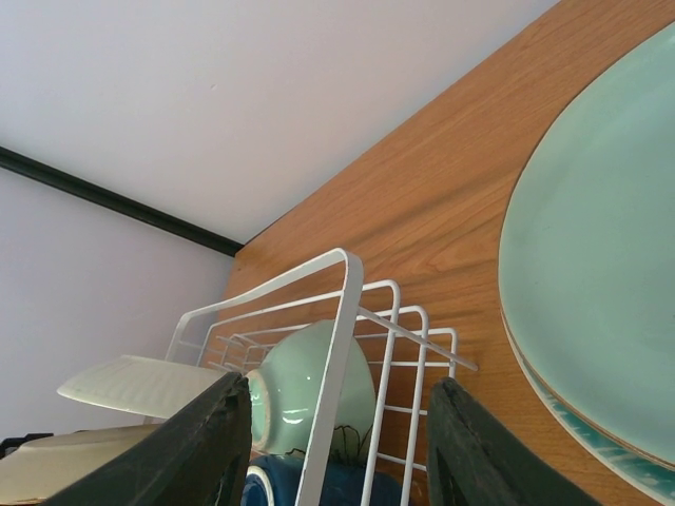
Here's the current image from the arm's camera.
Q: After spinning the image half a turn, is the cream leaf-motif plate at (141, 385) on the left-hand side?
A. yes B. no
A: B
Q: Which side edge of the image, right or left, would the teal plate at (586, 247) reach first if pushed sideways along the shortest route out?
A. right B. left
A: A
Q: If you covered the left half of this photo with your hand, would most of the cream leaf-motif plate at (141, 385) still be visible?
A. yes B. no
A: B
